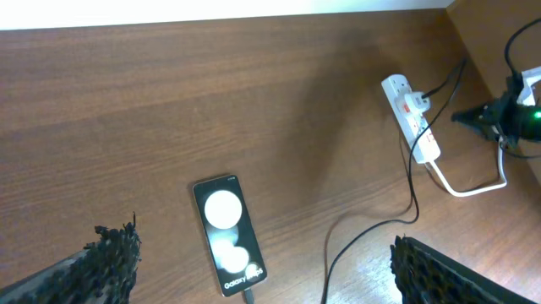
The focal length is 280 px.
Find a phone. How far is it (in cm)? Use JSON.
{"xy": [235, 252], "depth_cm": 40.1}
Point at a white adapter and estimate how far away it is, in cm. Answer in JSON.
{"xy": [408, 102], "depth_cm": 56.9}
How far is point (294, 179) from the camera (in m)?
0.478
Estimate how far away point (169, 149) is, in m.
0.414
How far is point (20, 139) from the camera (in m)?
0.348
